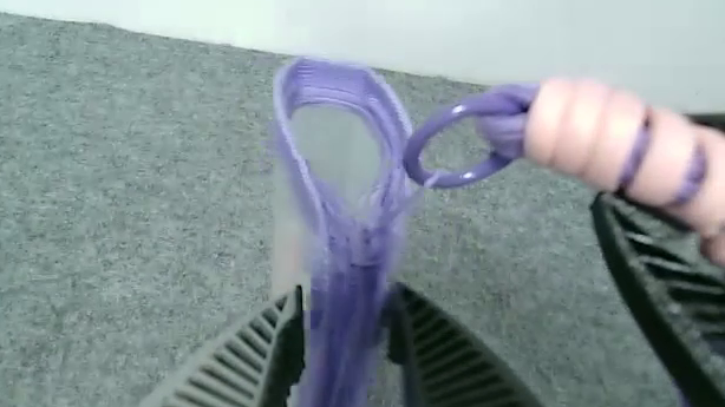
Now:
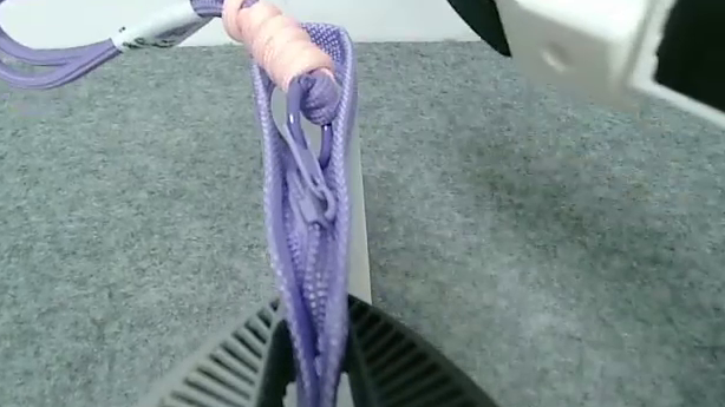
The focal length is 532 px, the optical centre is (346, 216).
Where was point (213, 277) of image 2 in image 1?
[179, 280]
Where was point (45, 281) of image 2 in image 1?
[9, 260]
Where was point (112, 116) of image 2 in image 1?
[100, 99]
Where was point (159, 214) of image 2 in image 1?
[134, 208]
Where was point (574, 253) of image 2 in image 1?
[526, 304]
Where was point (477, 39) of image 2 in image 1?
[467, 81]
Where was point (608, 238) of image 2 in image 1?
[559, 295]
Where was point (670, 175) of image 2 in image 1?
hidden
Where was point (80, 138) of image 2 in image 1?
[64, 117]
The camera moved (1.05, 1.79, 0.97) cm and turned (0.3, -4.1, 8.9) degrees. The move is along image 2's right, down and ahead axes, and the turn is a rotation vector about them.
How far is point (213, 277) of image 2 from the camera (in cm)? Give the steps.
In image 1: (179, 280)
Lens distortion: small
Corrected for the turn = (179, 280) rotated by (-0.3, 4.1, -8.9) degrees = (232, 303)
Disparity in y = 303 - 277 = 26 px
Pixels from centre = 303 - 216 = 87 px
Depth = (focal length * move down - pixels from centre * move ahead) / disparity = (532 * 1.79 - 87 * 0.97) / 26 = (952.28 - 84.39) / 26 = 867.89 / 26 = 33.4 cm
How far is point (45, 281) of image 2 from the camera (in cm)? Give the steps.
In image 1: (9, 260)
Lens distortion: small
Corrected for the turn = (9, 260) rotated by (-0.3, 4.1, -8.9) degrees = (70, 308)
Disparity in y = 308 - 281 = 27 px
Pixels from centre = 308 - 216 = 92 px
Depth = (focal length * move down - pixels from centre * move ahead) / disparity = (532 * 1.79 - 92 * 0.97) / 27 = (952.28 - 89.24) / 27 = 863.04 / 27 = 32.0 cm
